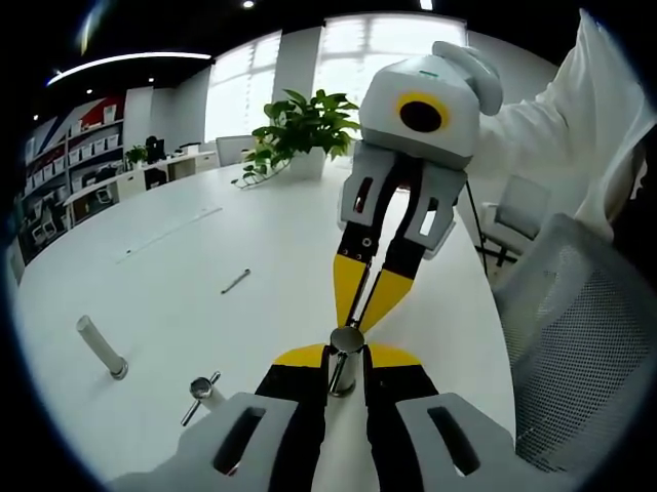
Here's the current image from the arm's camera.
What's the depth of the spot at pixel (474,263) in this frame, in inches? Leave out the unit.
13
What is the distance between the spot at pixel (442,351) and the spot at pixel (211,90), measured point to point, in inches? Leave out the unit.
184
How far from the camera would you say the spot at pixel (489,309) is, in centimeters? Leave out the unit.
24
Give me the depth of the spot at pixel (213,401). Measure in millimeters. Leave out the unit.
75
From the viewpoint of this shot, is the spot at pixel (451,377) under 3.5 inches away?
no
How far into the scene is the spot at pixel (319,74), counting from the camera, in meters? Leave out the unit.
2.02
